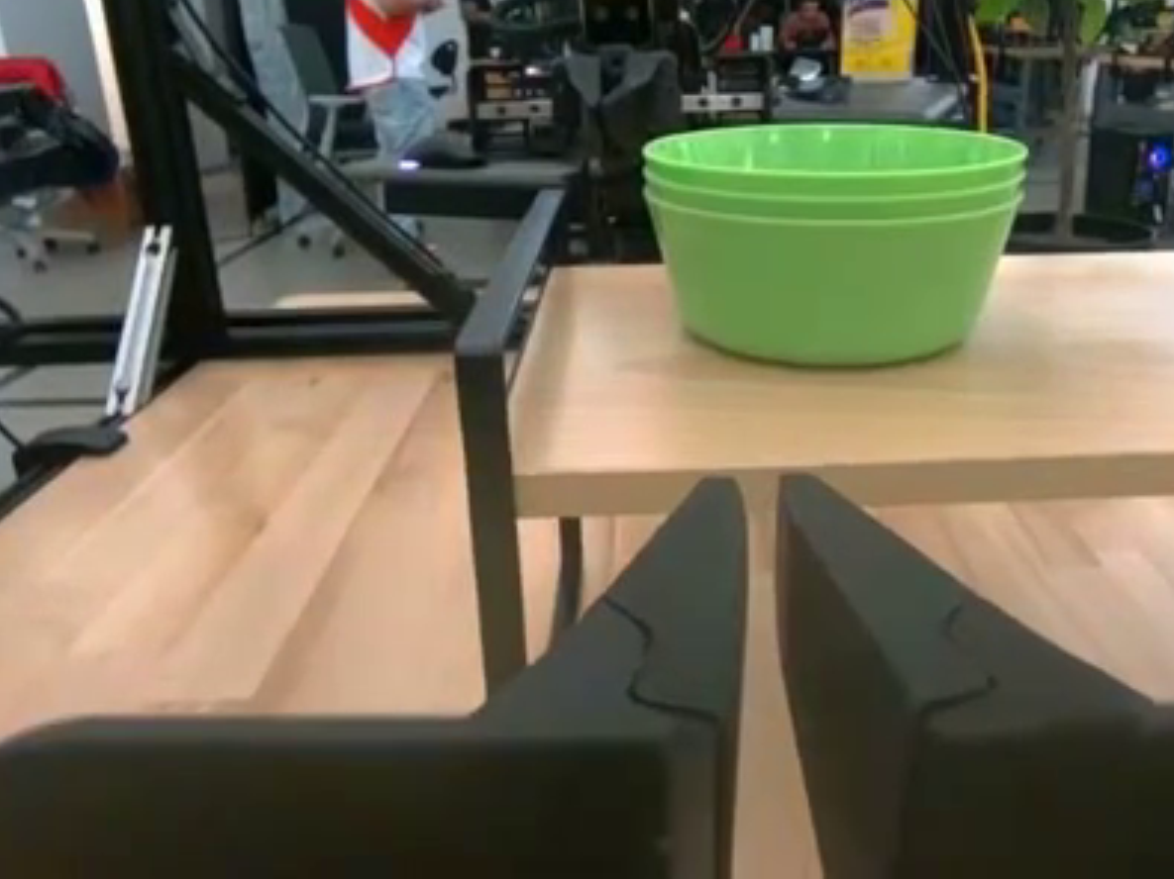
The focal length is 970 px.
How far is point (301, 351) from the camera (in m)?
0.75
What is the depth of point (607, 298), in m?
0.36
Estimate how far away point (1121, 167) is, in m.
4.99
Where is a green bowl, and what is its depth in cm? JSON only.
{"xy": [812, 295], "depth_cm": 27.1}
